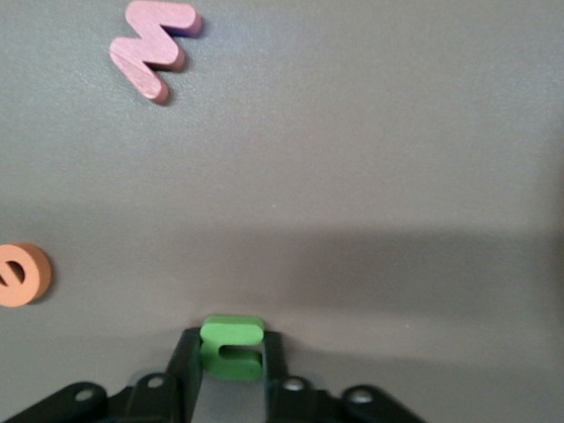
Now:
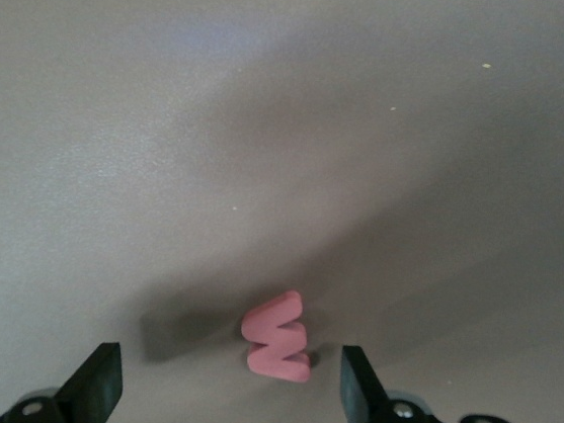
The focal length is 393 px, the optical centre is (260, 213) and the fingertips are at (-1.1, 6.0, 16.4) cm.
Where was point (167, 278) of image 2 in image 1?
out of view
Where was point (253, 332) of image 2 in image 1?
[138, 17]
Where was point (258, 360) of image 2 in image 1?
[122, 48]
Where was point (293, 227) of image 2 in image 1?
out of view
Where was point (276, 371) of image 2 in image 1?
[130, 71]
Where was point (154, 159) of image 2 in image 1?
out of view
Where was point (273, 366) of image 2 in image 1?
[131, 64]
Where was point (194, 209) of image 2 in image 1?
out of view
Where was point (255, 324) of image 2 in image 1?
[144, 9]
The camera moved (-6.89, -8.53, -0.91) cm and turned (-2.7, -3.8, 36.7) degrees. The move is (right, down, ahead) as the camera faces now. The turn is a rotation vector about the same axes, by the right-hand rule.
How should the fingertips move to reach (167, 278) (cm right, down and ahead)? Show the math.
Match in image 1: out of view, so can't triangulate
Depth ≈ 15.5 cm
Right of the camera = (x − centre x) × depth ÷ focal length = (167 − 260) × 15.5 ÷ 393 = -3.7 cm
Down from the camera = (y − centre y) × depth ÷ focal length = (278 − 213) × 15.5 ÷ 393 = 2.6 cm
Offset = (right, down, depth) − fingertips = (-3.7, 2.6, 15.5) − (-1.1, 6.0, 16.4) = (-2.6, -3.4, -0.9) cm
Between the fingers? no
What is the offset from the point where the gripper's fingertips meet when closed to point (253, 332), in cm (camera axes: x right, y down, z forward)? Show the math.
Match in image 1: (138, 17)
Lens distortion: small
Without the rotation = (138, 17) rotated by (2.7, 3.8, -36.7) degrees = (65, 104)
Disparity in y = 104 − 332 = -228 px
Pixels from centre = 104 − 213 = -109 px
Depth = (focal length × move down − pixels from centre × move ahead) ÷ disparity = (393 × (-8.53) − (-109) × (-0.91)) ÷ (-228) = (-3352.29 − 99.19) ÷ (-228) = -3451.48 ÷ (-228) = 15.1 cm
Right of the camera = (x − centre x) × depth ÷ focal length = (253 − 260) × 15.1 ÷ 393 = -0.3 cm
Down from the camera = (y − centre y) × depth ÷ focal length = (332 − 213) × 15.1 ÷ 393 = 4.6 cm
Offset = (right, down, depth) − fingertips = (-0.3, 4.6, 15.1) − (-1.1, 6.0, 16.4) = (0.8, -1.4, -1.3) cm
Between the fingers? maybe
